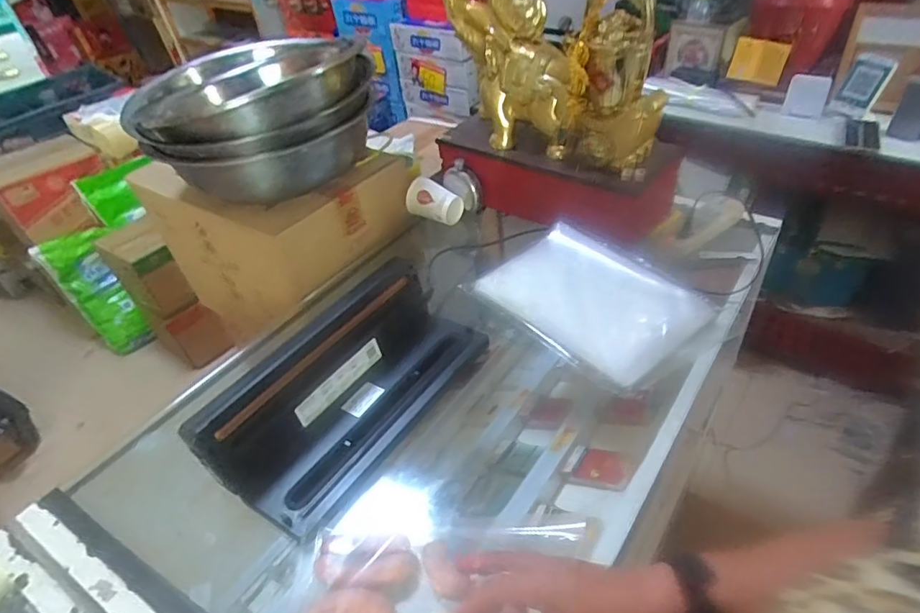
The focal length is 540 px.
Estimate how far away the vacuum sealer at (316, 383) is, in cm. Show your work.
Edges: (214, 477), (418, 275)
Real size ≈ 35.0 cm
Apparent size = √((418 − 214)² + (477 − 275)²) = 287 px
Distance = focal length × real size ÷ apparent size = 540 × 35.0 ÷ 287 = 65.9 cm
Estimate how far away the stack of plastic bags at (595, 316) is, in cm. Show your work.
Edges: (473, 285), (715, 315)
Real size ≈ 35.8 cm
Apparent size = √((715 − 473)² + (315 − 285)²) = 244 px
Distance = focal length × real size ÷ apparent size = 540 × 35.8 ÷ 244 = 79.2 cm
